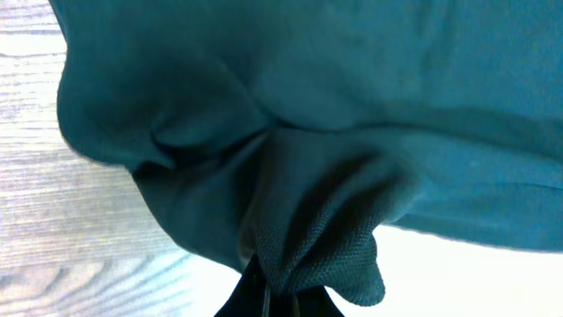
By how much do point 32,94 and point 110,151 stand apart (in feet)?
0.182

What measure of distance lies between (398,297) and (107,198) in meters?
0.270

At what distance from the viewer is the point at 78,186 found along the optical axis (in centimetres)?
19.4

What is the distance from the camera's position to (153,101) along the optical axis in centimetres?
18.1

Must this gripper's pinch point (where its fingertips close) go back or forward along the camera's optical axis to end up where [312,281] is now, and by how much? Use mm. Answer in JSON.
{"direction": "back", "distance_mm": 26}

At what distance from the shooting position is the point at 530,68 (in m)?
0.216

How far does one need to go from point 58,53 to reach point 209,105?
0.093m

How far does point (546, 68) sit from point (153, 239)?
1.076ft

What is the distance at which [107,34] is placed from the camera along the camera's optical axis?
165 mm

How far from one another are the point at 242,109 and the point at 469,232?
0.232 meters

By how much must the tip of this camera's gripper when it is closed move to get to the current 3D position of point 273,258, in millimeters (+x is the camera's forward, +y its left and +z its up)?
(-11, 2, 4)

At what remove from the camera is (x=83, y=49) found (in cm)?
16.6

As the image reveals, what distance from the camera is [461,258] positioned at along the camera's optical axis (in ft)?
0.903

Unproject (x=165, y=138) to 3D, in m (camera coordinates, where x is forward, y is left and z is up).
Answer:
(0.185, 0.075, 0.013)

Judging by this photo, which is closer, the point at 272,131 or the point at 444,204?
the point at 272,131

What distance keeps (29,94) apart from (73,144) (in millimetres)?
38

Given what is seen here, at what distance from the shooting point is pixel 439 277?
10.94 inches

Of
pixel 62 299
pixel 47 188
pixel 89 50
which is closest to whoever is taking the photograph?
pixel 89 50

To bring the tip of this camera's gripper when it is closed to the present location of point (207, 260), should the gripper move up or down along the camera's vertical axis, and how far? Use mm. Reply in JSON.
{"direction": "down", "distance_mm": 47}

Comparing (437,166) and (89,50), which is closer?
(89,50)

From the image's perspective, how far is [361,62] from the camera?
18.8cm

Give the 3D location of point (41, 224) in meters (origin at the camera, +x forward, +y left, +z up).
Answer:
(0.198, 0.168, -0.045)

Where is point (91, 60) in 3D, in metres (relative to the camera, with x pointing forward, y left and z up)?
(0.169, 0.114, 0.059)

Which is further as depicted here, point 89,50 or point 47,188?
point 47,188

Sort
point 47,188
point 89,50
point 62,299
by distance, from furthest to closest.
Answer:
point 62,299 > point 47,188 > point 89,50

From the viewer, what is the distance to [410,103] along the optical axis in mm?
209

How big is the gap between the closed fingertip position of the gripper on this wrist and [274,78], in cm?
12.3
